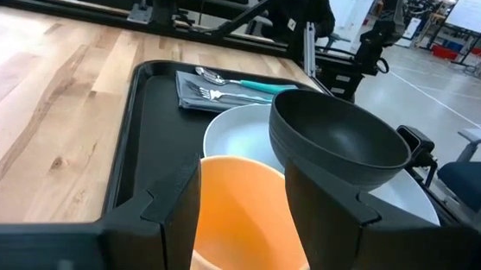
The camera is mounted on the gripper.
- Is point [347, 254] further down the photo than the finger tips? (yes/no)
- Yes.
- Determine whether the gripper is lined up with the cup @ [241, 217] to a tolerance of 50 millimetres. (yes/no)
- No.
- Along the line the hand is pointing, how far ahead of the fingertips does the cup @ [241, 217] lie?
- ~82 millimetres.
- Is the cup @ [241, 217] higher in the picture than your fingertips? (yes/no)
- No.
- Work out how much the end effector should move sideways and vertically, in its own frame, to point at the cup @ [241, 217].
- Right by 8 millimetres, down by 93 millimetres.
